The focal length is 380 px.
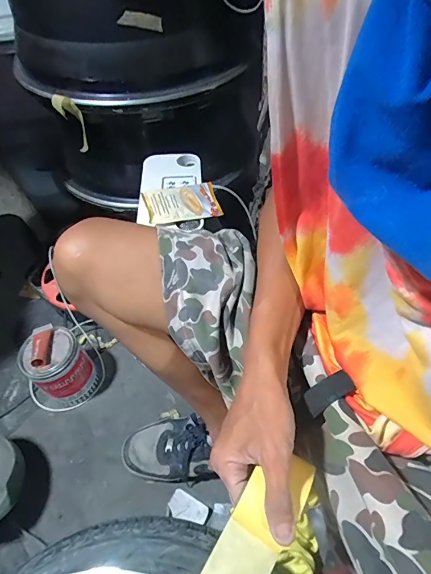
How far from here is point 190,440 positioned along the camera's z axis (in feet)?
2.078

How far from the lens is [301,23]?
9.06 inches

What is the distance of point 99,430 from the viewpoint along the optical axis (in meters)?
0.715

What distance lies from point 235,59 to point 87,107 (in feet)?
0.867

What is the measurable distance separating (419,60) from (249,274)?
30.5 cm

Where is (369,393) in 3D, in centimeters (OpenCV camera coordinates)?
(13.9, 9.6, 34.2)

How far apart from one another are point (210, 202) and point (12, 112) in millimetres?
650

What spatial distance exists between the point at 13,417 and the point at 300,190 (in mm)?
713

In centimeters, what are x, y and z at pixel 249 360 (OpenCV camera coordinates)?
(3.2, 6.8, 35.0)

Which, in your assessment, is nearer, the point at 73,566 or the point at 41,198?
the point at 73,566

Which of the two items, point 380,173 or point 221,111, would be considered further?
point 221,111

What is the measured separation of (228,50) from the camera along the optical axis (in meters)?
0.641

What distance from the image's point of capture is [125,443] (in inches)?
26.39

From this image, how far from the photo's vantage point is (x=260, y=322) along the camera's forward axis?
1.211 feet

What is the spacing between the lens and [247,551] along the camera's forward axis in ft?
1.055

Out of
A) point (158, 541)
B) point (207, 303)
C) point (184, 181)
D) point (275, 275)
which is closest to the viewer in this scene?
point (275, 275)

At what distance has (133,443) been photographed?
66.1 cm

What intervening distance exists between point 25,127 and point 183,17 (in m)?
0.573

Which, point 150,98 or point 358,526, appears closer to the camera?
point 358,526

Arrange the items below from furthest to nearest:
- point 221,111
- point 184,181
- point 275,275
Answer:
point 221,111
point 184,181
point 275,275

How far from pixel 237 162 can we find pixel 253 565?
0.724 m

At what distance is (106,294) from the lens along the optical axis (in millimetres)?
439

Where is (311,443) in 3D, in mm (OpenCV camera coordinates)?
(96, 157, 382)
